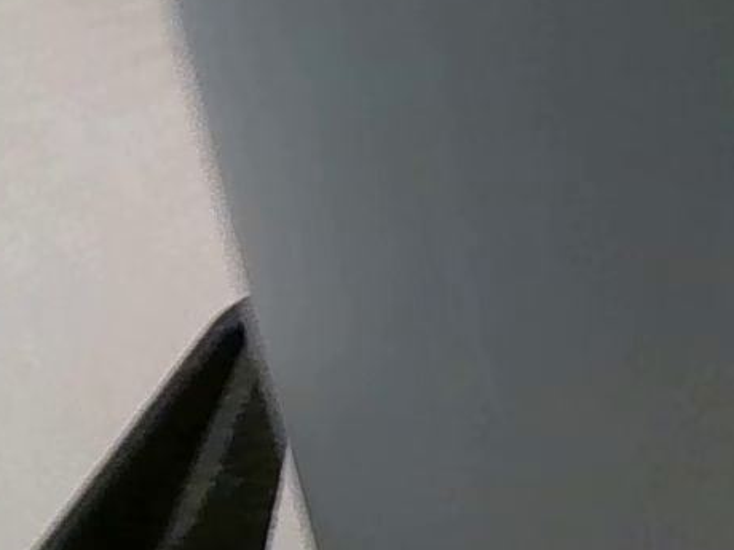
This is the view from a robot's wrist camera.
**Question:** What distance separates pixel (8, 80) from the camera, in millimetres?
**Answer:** 340 mm

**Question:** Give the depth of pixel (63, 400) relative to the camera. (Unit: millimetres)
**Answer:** 225 mm

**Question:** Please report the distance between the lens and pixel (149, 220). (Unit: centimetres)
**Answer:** 27.6 cm

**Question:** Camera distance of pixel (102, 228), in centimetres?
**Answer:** 27.5 cm

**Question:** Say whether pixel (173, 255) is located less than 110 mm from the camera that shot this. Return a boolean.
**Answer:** False

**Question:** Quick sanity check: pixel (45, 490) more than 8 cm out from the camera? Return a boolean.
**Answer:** True

